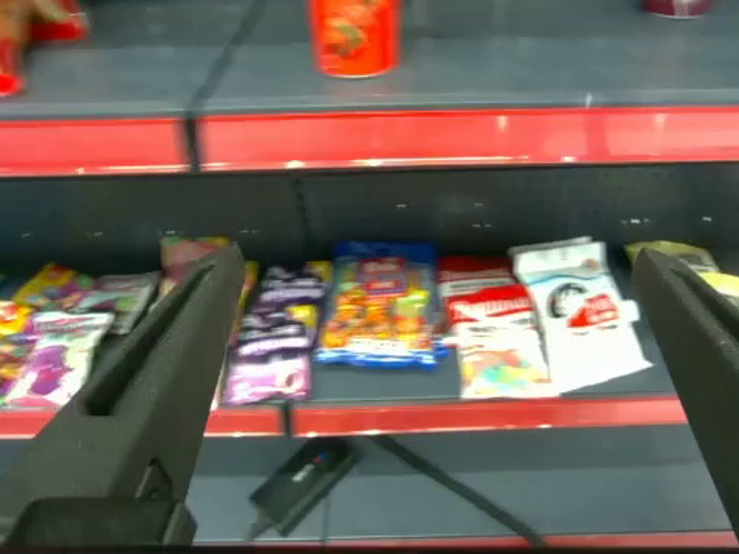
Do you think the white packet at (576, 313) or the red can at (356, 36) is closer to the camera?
The red can.
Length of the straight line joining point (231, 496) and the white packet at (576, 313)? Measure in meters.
0.719 meters.
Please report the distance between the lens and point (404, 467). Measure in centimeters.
100.6 centimeters.
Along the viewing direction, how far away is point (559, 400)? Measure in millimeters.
659 millimeters.
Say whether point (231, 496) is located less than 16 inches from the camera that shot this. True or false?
False.
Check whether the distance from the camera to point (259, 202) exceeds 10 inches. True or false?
True.
